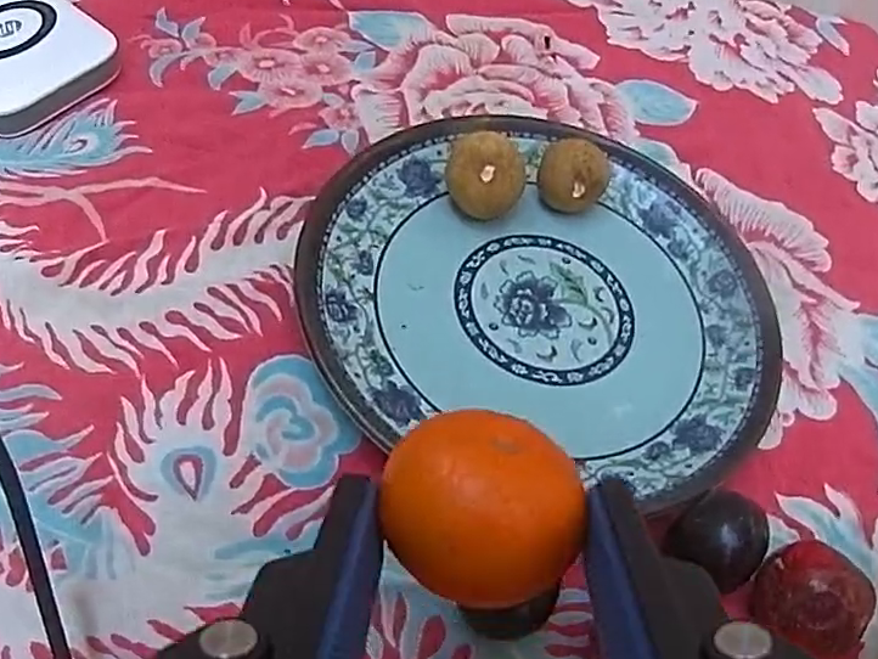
The orange at pixel column 483, row 510 is fixed. To meet it, should the wrinkled red fruit at pixel column 808, row 592 go farther from the camera or closer to the camera? Reply with one of those two words.
Answer:
closer
What horizontal direction, left or right, takes the wrinkled red fruit at pixel column 808, row 592 to the orange at pixel column 483, row 510 in this picture?
Answer:
left
Look at the blue patterned plate at pixel column 625, row 324: is the wrinkled red fruit at pixel column 808, row 592 to its left or its right in the photo?
Answer:
right
How does the orange at pixel column 483, row 510 compare with the blue patterned plate at pixel column 625, row 324 in distance from the camera? Answer farther or closer.
Answer:
closer
